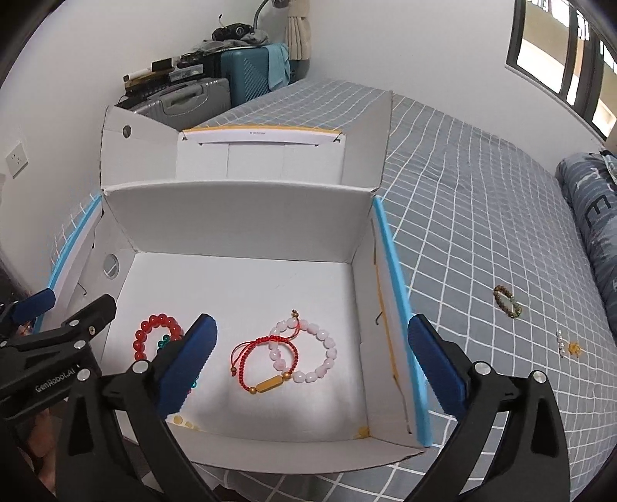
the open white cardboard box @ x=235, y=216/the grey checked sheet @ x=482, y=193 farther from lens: the grey checked sheet
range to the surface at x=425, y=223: 40.1cm
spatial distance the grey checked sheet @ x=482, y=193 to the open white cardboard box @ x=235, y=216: 63.3cm
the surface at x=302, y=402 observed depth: 20.1cm
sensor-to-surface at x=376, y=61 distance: 83.3cm
